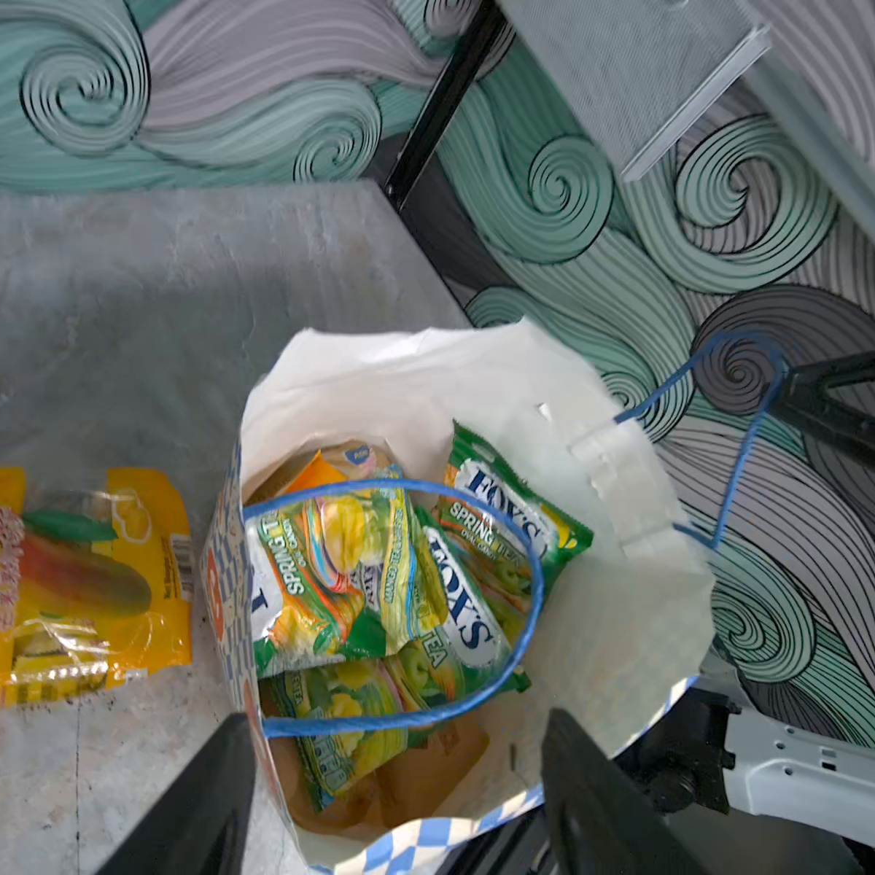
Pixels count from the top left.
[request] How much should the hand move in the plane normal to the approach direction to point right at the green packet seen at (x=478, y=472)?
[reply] Right 0.071 meters, down 0.110 meters
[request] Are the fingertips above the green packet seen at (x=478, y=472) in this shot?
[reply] No
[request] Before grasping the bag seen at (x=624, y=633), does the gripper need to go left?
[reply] No
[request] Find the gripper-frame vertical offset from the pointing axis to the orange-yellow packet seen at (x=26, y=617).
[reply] Down 0.129 meters
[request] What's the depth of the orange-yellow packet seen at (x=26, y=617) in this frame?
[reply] 0.295 meters
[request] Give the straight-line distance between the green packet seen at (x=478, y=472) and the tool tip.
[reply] 0.321 meters
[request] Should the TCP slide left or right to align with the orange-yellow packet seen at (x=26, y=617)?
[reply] Left
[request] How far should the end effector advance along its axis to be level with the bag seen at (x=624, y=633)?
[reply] 0.180 meters
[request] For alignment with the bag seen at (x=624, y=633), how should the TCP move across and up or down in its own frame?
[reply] Right 0.155 meters, down 0.163 meters
